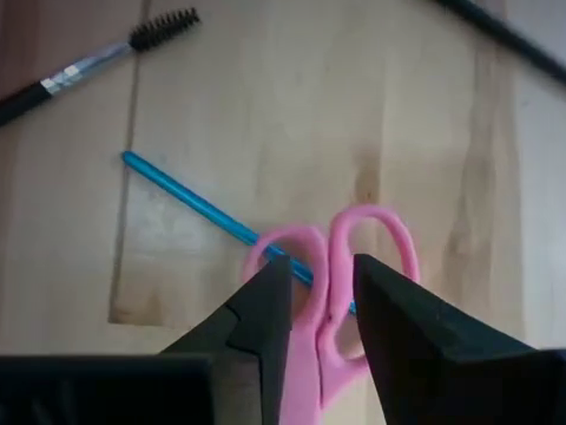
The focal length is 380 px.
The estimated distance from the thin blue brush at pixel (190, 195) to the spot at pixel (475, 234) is 4.1 inches.
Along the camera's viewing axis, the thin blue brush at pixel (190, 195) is 5.1 inches out.
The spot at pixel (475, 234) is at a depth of 5.5 inches.
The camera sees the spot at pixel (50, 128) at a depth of 5.1 inches.
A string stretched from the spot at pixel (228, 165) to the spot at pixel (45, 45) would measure 2.9 inches.
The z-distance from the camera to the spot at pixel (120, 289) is 5.1 inches.
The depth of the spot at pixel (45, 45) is 5.1 inches.
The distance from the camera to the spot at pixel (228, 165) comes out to 5.3 inches.
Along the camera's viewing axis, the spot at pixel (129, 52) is 5.2 inches out.
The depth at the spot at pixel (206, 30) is 5.3 inches.
